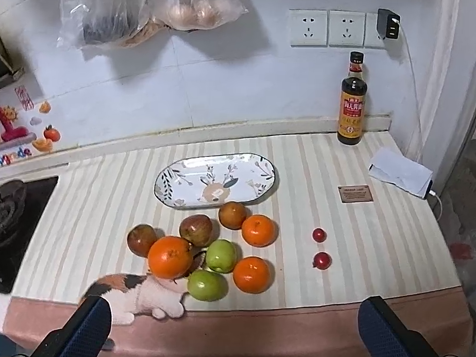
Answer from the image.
**Given the location of the sauce bottle at column 352, row 87, what camera-frame translation (left/right, up/down, forward/back) would bring the cloth at column 390, row 166 to it? (Unit: centimetres) Use signs: + is left and down and forward.**
[9.6, -18.0, -2.3]

**Pretend the robot grabs the small brown card and brings it to the oval plate at column 201, row 181. Does the gripper carry it left or right in the frame?**
left

**Which vertical direction in the frame gets the sauce bottle over to the small brown card?**
down

